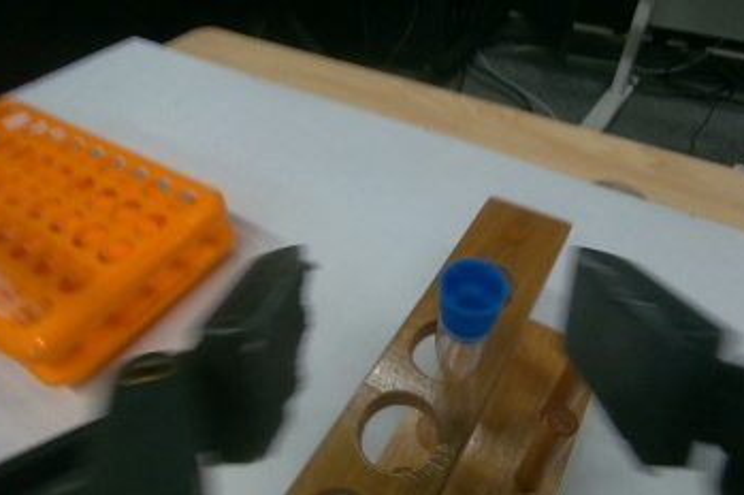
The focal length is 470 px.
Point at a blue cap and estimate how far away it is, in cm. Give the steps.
Pixel: (474, 278)
Edge pixels: (474, 259), (474, 340)
Size in the image = 340 - 259 = 81 px
Real size ≈ 2.0 cm
Depth = focal length * real size / size in the image = 470 * 2.0 / 81 = 11.6 cm
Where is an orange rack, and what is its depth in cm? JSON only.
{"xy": [103, 231], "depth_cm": 24.9}
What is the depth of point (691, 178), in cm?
35.5
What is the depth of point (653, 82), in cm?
160.6
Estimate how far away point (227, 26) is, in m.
1.410
